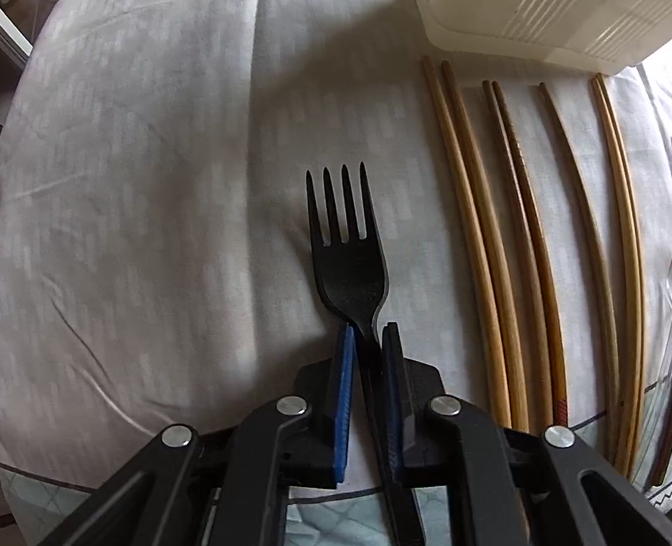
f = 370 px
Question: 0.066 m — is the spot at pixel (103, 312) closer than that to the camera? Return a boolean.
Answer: False

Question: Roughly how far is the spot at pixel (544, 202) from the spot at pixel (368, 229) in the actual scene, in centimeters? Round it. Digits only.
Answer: 8

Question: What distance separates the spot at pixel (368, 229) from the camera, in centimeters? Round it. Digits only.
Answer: 13

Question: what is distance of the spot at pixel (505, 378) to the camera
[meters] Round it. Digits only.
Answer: 0.13

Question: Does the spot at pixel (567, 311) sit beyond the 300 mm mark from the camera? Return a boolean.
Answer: False

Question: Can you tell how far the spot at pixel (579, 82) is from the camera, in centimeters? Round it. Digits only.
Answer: 15

